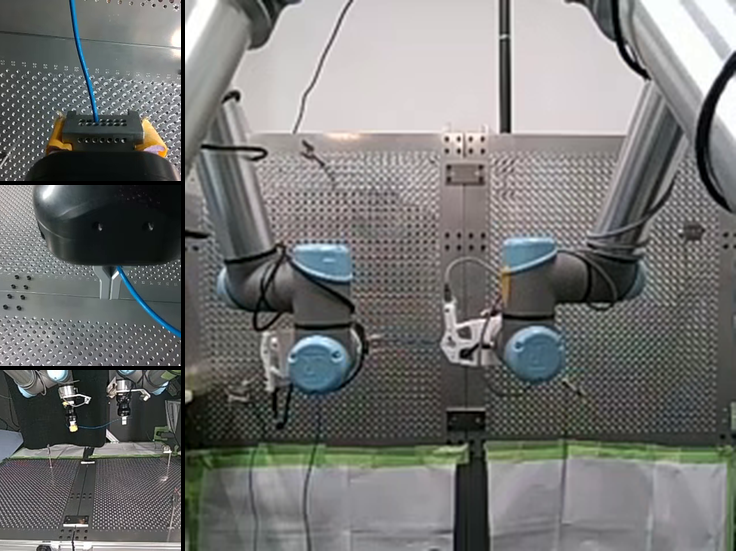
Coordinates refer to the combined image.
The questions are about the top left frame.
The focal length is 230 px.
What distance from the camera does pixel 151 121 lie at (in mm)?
467

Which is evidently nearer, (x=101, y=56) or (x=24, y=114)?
(x=101, y=56)

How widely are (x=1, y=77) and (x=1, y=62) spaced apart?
0.029 meters

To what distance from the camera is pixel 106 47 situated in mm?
426

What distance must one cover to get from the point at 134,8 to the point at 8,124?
0.337 meters

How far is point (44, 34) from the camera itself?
1.385 feet

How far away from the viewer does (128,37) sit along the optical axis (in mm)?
419

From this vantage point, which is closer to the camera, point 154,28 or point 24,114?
point 154,28

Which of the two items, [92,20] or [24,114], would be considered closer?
[92,20]

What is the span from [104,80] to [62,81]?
8.3cm

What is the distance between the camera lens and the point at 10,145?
0.492 metres

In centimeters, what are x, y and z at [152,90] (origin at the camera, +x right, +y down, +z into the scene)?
(12.4, 0.1, 44.7)

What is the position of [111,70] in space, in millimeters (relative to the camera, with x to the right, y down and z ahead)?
(40, -39, 438)

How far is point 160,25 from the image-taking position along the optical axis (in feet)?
1.349

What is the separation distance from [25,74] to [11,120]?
0.342ft

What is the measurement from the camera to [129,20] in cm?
41.0

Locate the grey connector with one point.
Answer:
(102,136)

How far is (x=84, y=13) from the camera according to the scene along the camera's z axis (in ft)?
1.344
